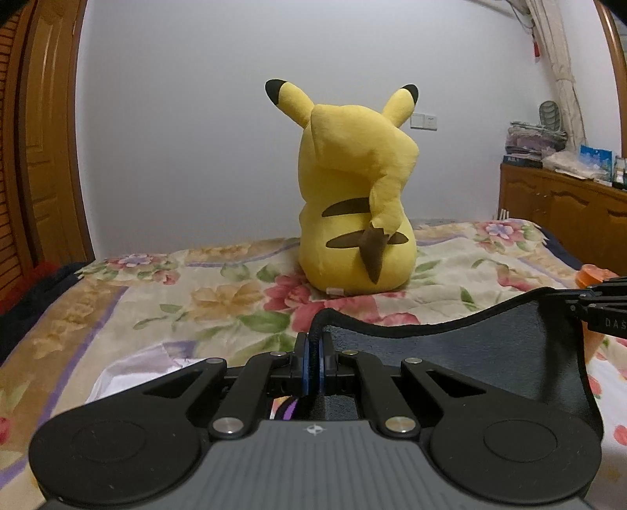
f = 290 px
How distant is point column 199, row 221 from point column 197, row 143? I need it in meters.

It comes to 0.401 m.

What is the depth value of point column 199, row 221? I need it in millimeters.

I'd estimate 1413 mm.

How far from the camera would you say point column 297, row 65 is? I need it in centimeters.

I'd estimate 118.0 cm.

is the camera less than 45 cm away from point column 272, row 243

no

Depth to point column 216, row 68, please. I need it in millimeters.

Approximately 1123 mm.

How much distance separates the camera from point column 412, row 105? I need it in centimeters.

It's about 56.2 cm away.

